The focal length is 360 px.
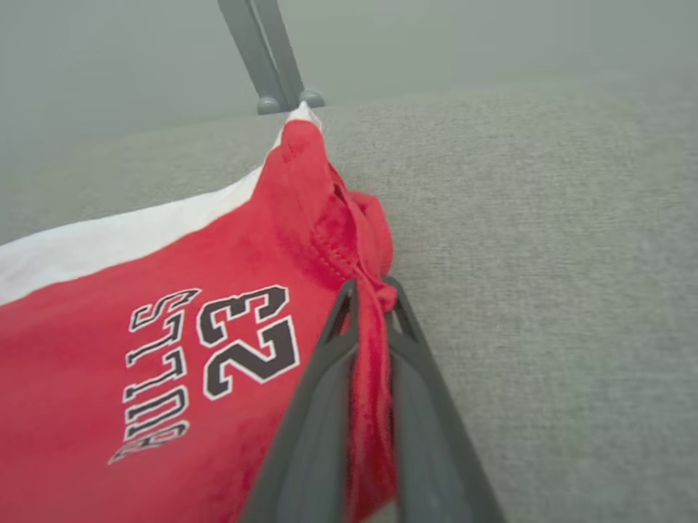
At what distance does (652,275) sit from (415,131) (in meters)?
0.143

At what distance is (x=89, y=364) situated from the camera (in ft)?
0.409

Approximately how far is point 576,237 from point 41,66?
0.770 meters

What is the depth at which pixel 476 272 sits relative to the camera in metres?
0.145

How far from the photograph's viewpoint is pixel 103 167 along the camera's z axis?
0.863ft

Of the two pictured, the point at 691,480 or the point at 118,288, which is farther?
the point at 118,288

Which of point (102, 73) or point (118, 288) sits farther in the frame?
point (102, 73)

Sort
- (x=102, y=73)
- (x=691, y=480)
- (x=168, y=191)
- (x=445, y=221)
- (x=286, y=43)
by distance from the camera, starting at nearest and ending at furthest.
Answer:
(x=691, y=480)
(x=445, y=221)
(x=168, y=191)
(x=286, y=43)
(x=102, y=73)

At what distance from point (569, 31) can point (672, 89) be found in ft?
1.041

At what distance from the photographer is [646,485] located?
0.310 feet

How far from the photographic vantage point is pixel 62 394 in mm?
119

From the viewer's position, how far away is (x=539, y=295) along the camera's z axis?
134mm

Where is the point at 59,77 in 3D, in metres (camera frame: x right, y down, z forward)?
(-0.467, -0.297, 0.565)

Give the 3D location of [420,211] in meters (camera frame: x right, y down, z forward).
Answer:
(0.034, -0.024, 0.172)

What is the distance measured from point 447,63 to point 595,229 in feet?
1.408

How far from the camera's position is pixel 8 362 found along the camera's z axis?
0.129 m

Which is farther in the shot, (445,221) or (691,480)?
(445,221)

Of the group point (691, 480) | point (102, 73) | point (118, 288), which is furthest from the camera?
point (102, 73)

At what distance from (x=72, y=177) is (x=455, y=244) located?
278 mm

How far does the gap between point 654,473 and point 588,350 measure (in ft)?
0.125

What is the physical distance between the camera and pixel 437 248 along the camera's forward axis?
0.512ft

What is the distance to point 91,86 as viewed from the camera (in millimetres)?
572

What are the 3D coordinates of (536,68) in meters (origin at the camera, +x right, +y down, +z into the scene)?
(0.256, -0.265, 0.478)
